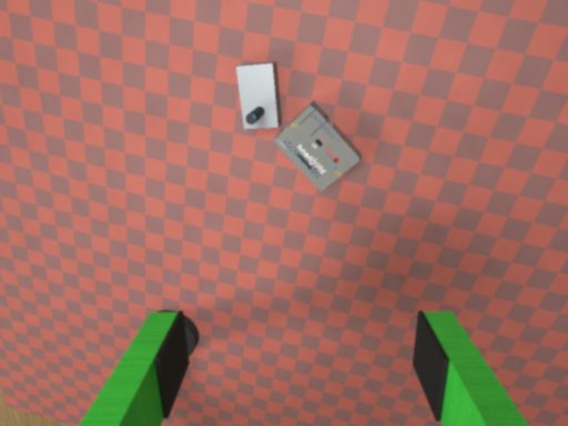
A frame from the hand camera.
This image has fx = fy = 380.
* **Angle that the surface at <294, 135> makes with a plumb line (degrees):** 90°
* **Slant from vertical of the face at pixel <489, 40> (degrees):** 90°
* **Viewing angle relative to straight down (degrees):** 28°
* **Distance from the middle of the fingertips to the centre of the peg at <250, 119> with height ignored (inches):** 4 inches
